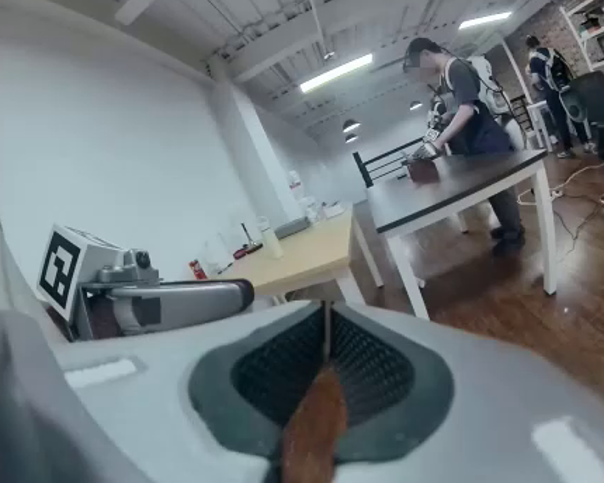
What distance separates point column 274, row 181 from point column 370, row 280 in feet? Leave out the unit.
4.6
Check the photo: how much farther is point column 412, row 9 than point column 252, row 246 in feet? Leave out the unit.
0.8
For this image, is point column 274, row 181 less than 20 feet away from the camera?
Yes.
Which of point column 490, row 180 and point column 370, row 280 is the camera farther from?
point column 370, row 280
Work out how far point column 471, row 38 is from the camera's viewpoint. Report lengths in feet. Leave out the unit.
7.7
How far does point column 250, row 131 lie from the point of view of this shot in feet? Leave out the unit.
6.8
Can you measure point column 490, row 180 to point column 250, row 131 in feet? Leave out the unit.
7.2
